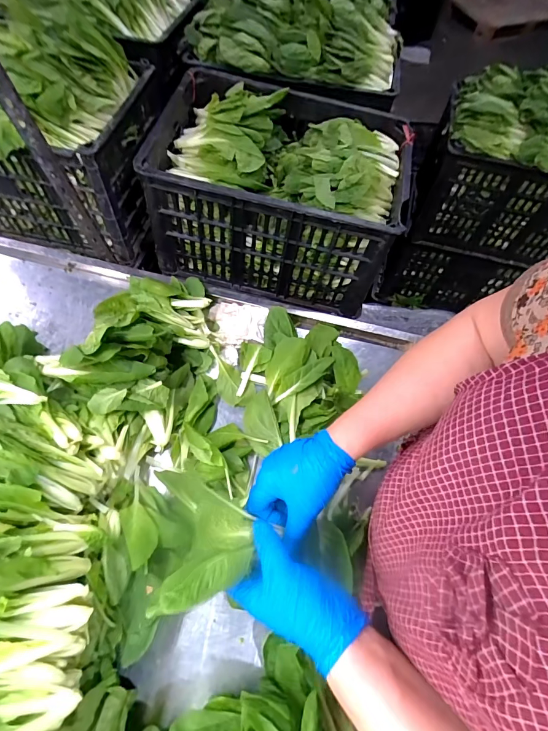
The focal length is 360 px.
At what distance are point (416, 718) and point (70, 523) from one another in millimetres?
374

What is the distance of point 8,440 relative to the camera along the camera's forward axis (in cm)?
38.6

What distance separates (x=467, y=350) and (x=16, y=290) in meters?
0.732

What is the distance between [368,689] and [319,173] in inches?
26.91

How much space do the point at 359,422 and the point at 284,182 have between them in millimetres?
508

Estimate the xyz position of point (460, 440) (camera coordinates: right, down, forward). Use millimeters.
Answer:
(137, 55, 265)

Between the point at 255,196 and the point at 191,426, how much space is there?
380 millimetres

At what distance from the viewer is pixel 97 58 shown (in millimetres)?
635

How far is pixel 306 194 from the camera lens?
639mm

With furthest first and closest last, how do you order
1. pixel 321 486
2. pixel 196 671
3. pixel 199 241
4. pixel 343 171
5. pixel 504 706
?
pixel 199 241
pixel 343 171
pixel 196 671
pixel 321 486
pixel 504 706

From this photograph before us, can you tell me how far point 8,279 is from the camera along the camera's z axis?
65.4 cm

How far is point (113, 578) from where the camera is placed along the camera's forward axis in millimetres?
413

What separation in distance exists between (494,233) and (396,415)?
0.858m

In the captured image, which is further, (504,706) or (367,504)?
(367,504)

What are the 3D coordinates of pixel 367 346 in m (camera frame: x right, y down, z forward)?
(0.167, -0.035, 0.645)

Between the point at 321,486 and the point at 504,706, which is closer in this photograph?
the point at 504,706

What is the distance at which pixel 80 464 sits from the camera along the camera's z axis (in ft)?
1.451

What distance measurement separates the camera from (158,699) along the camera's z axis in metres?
0.424

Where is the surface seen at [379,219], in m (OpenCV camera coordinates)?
(0.199, -0.274, 0.673)

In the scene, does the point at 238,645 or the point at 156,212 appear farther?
the point at 156,212

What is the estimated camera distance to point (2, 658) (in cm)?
31.5

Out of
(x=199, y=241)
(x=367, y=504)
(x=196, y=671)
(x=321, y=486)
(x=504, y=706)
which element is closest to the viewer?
(x=504, y=706)

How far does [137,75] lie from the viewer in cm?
71.0
